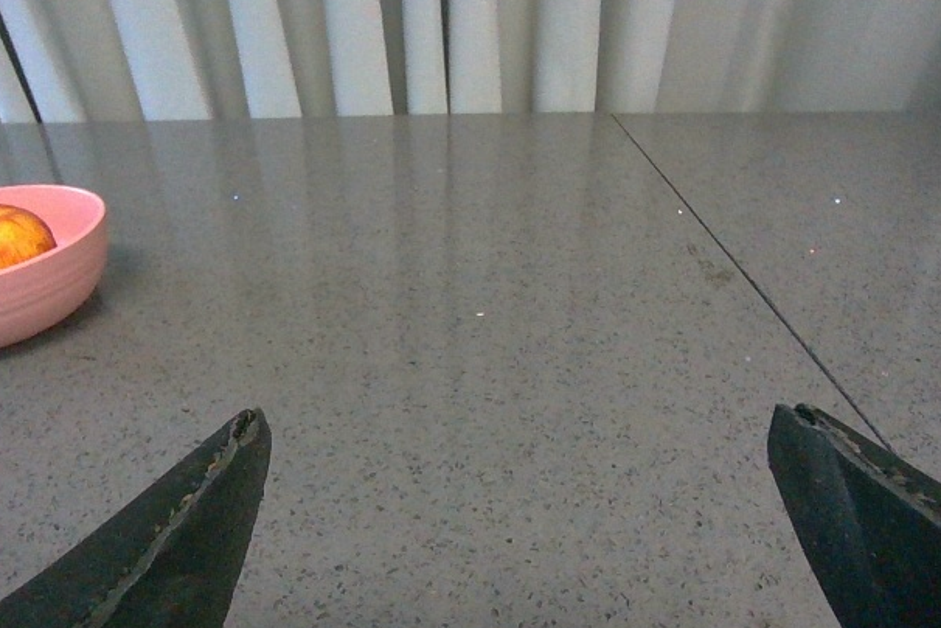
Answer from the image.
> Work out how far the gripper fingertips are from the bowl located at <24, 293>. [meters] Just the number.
0.290
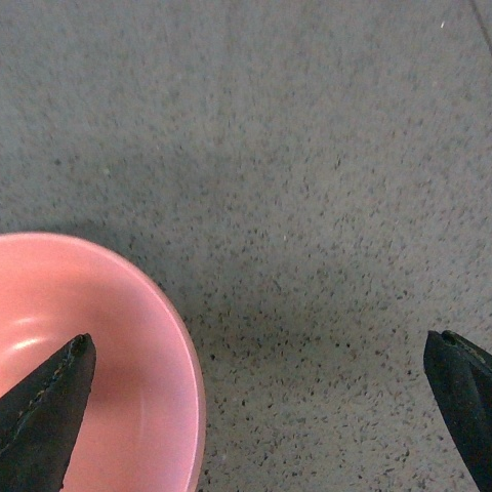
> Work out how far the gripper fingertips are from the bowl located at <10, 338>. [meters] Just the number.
0.136
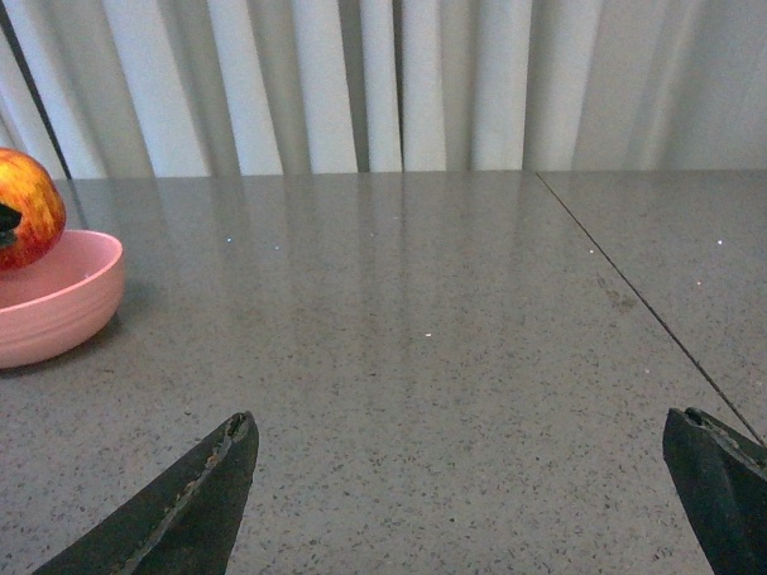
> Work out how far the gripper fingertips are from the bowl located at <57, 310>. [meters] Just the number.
0.286
